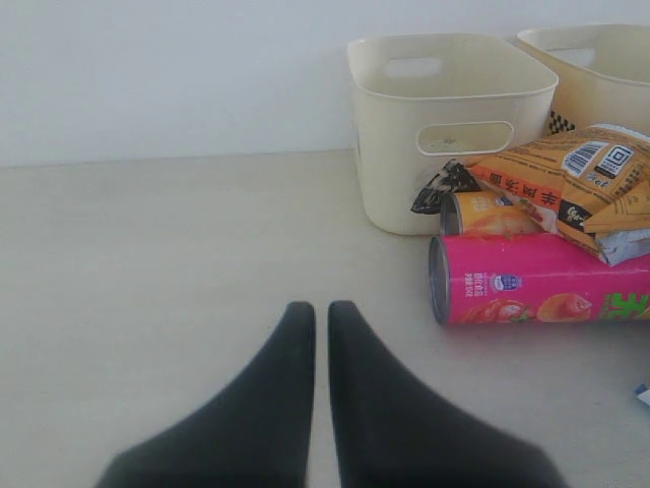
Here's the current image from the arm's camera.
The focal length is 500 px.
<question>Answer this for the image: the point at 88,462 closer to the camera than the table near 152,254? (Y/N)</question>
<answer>Y</answer>
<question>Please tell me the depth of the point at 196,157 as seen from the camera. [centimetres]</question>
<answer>68.3 centimetres</answer>
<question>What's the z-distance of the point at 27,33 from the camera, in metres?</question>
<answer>0.586 metres</answer>
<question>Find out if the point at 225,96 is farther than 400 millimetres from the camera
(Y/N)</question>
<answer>Y</answer>
